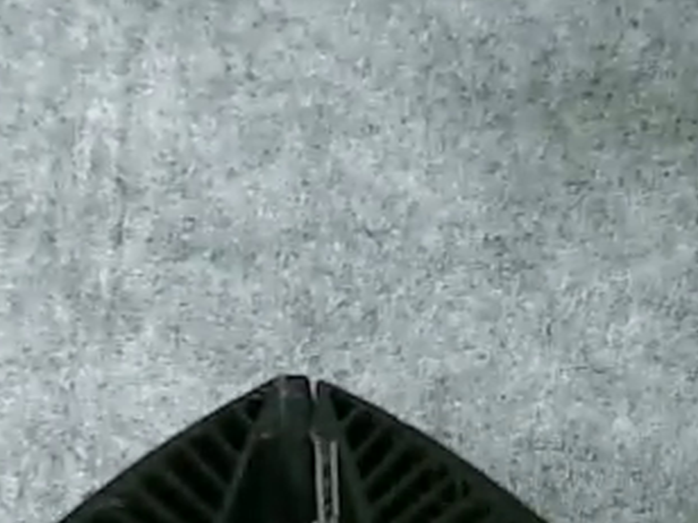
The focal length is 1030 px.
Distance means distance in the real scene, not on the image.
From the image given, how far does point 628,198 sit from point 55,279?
102 mm

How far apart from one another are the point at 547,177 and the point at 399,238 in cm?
2.7

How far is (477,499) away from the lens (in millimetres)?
106

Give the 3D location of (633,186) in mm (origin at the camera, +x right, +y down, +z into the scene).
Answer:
(49, -13, 177)

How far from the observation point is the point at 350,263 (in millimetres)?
181

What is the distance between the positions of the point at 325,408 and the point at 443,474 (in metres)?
0.021

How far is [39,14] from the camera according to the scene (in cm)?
17.0

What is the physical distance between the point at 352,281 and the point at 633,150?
0.053 metres

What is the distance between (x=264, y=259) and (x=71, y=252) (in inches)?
1.34

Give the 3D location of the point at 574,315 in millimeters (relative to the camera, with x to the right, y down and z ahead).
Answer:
(40, 10, 184)

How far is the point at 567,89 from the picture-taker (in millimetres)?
171

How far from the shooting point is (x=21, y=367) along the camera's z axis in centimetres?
18.9

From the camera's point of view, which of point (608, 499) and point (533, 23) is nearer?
point (533, 23)

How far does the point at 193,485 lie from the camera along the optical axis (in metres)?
0.113

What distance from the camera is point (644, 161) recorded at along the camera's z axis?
0.175 m

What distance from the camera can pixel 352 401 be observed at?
128 mm

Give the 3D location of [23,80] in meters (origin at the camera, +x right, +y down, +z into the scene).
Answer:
(-0.055, -0.030, 0.173)

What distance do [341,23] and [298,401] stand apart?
0.069 metres

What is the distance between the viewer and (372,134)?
174mm
